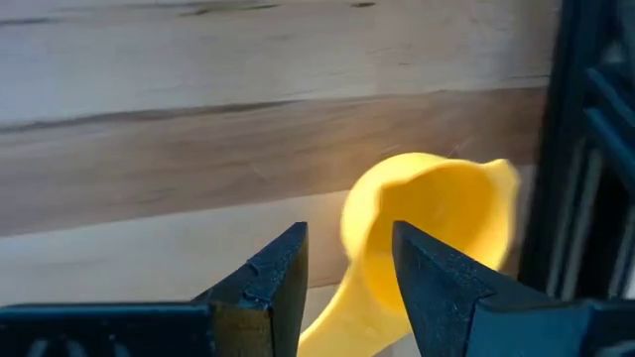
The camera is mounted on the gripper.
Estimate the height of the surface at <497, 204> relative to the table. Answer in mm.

39 millimetres

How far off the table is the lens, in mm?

144 millimetres

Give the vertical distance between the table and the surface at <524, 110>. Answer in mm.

0 millimetres

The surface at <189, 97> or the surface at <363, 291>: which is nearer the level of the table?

the surface at <189, 97>

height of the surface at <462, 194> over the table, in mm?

30 millimetres

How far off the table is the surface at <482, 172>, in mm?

39 millimetres

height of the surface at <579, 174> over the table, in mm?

18 millimetres

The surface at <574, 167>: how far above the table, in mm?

17 millimetres

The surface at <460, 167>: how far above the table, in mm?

37 millimetres

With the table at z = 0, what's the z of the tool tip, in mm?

52 millimetres

